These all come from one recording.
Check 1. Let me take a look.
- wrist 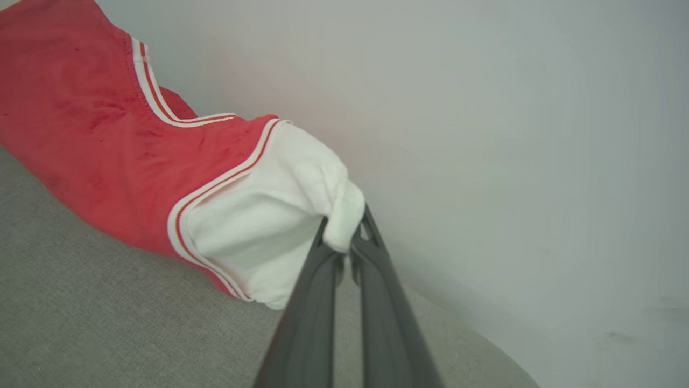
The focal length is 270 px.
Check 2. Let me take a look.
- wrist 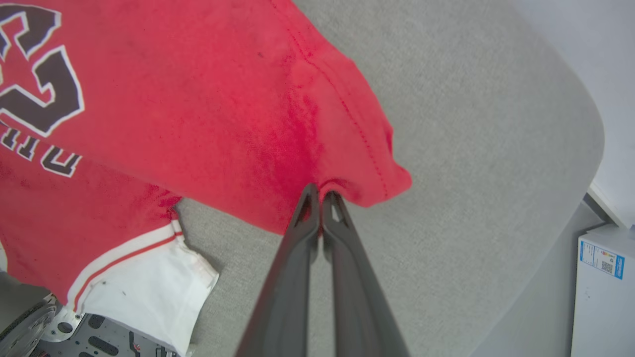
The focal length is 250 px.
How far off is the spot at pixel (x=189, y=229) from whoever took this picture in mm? About 210 mm from the camera.
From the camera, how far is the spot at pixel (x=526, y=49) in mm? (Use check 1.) Estimated at 236 mm.
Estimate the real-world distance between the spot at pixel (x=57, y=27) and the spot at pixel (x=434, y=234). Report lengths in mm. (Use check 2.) Around 361 mm, point to point.
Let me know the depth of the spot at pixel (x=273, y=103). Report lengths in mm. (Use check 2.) It's 189 mm away.
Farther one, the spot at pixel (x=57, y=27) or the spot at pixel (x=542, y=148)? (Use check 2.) It's the spot at pixel (x=542, y=148).
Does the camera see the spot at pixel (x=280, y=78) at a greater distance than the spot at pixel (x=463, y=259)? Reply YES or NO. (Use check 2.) NO
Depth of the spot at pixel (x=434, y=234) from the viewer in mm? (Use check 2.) Around 247 mm.
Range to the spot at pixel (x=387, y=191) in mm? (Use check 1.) It's roughly 392 mm from the lens.
